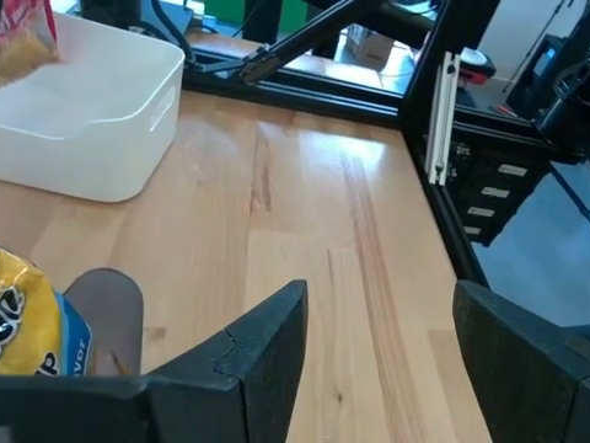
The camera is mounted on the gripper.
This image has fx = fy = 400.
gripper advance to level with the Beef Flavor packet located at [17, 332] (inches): 0.8
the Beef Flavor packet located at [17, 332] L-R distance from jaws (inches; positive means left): 4.9
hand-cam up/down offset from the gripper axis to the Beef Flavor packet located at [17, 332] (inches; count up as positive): -1.0
